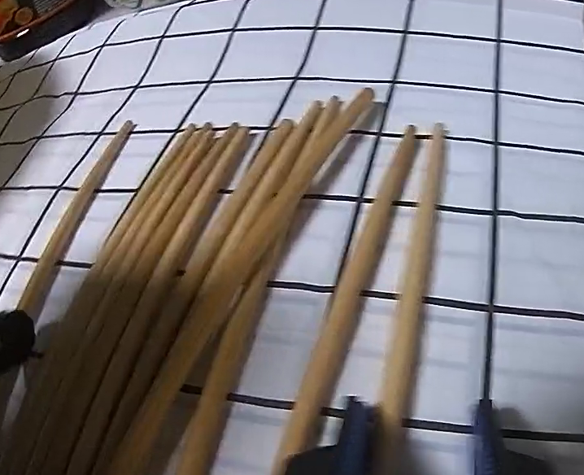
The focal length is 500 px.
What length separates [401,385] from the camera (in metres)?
0.129

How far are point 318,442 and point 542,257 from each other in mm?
91

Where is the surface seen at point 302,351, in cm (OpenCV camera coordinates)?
(0.3, 3.2, 14.1)

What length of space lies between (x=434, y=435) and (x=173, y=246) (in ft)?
0.354

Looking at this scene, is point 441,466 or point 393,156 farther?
point 393,156

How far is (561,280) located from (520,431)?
5.3 cm

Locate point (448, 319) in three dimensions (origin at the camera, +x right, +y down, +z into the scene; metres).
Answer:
(0.045, 0.024, 0.139)

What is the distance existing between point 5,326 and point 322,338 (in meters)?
0.107

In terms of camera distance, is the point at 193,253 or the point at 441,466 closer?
the point at 441,466

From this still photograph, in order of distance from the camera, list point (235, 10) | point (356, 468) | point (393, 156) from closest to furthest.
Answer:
point (356, 468) < point (393, 156) < point (235, 10)

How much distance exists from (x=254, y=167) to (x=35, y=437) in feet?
0.411

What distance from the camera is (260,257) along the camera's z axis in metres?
0.165

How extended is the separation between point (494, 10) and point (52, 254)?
241 millimetres

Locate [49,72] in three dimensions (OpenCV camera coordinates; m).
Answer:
(-0.173, -0.115, 0.305)

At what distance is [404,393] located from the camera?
12.7cm

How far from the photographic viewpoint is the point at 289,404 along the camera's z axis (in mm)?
131

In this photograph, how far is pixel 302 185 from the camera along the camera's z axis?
183 millimetres

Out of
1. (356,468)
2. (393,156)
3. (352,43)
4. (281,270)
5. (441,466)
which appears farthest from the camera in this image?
(352,43)

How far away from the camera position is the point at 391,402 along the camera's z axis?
12.6cm

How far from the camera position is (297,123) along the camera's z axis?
0.214m

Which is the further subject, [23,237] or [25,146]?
[25,146]

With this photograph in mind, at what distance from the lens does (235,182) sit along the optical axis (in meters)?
0.194

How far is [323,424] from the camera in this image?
12.6 cm
